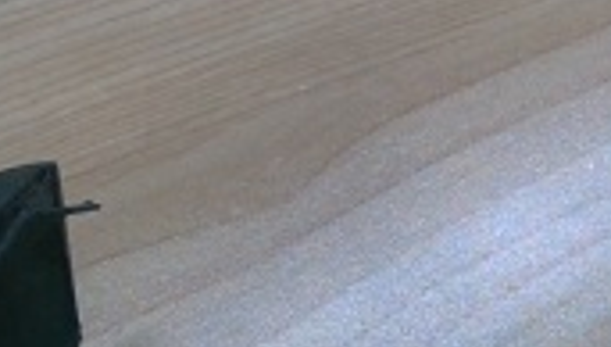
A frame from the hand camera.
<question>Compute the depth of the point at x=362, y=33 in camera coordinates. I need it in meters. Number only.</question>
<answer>0.153</answer>
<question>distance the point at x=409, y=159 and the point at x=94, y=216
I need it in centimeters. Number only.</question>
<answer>5.5</answer>
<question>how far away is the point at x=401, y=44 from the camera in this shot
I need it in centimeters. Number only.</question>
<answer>15.2</answer>
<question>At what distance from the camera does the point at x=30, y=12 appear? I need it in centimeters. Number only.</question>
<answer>15.5</answer>
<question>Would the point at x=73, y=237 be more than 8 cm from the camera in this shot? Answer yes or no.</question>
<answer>yes</answer>
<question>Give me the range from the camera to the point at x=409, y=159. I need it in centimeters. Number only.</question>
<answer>13.8</answer>
